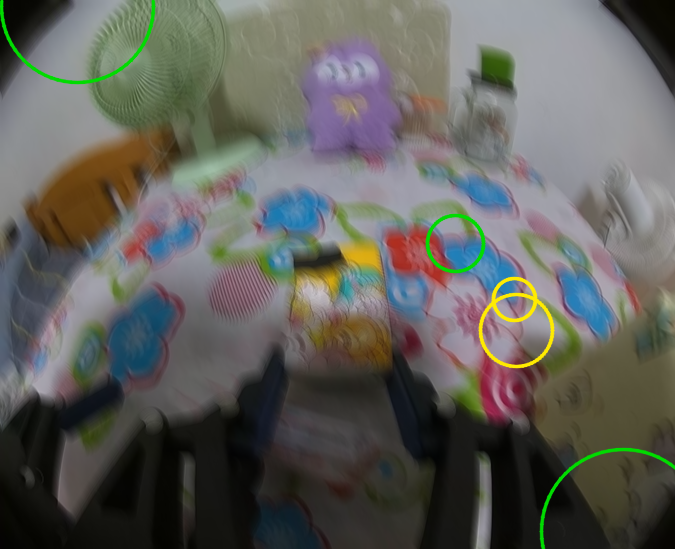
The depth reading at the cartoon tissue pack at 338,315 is 120 mm.
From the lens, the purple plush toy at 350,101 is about 283 mm away.
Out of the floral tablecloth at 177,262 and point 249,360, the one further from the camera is the floral tablecloth at 177,262.
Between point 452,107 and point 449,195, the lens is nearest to point 449,195.
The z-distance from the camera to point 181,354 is 144 mm.
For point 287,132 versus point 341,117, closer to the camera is point 341,117.
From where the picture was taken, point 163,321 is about 162 mm away.
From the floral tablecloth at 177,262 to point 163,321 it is 67 mm.
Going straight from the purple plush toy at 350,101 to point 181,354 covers 346 mm.
